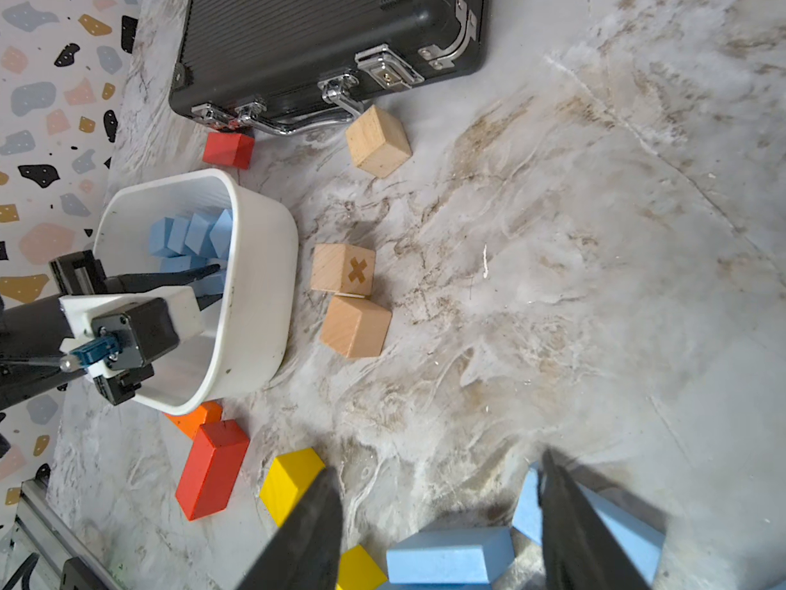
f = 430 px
### If a point cloud filter discards everything nearer than a cutoff distance, which of the matte blue cube seen at 440,555 or the red block seen at 218,448 could survive while the other is cut?
A: the red block
B: the matte blue cube
A

### Of left or right, which half of the picture contains the red block seen at 218,448?
A: right
B: left
B

### Would the red block seen at 218,448 have to move leftward in the picture to reach its centre?
A: yes
B: no
B

### A list sorted from nearest to farthest from the camera puts the matte blue cube seen at 440,555 before the red block seen at 218,448. Is that order correct or wrong?
A: wrong
B: correct
B

